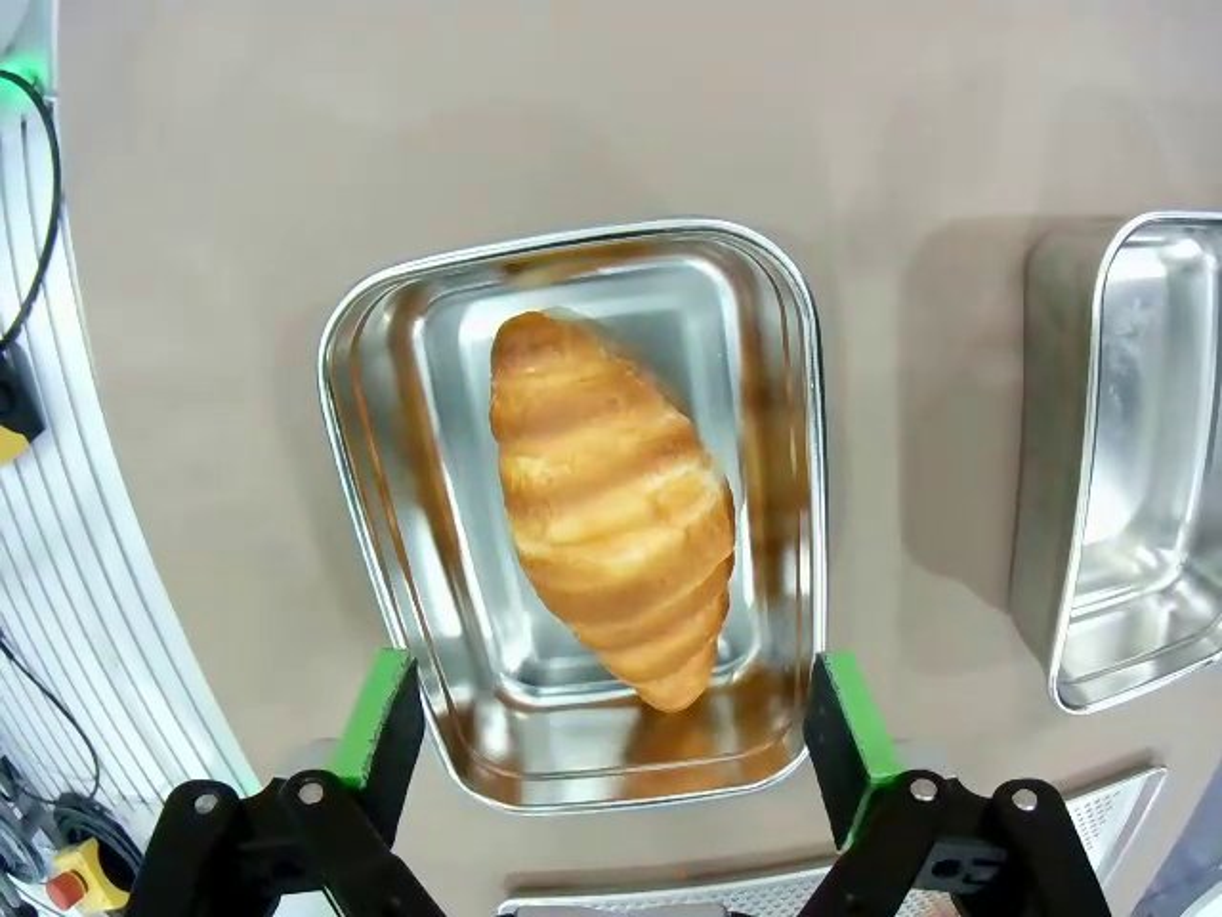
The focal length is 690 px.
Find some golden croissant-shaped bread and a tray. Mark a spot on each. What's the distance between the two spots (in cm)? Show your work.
Golden croissant-shaped bread: at (617, 497), depth ≈ 18.9 cm
Tray: at (541, 734), depth ≈ 24.9 cm
Difference across the image ≈ 9.7 cm
Depth difference = 24.9 − 18.9 = 6.0 cm
Straight-line distance = √(difference across the image² + depth difference²) = √(9.7² + 6.0²) = 11.4 cm
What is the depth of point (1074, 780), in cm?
30.3
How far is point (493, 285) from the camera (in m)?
0.203
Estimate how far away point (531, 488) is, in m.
0.190
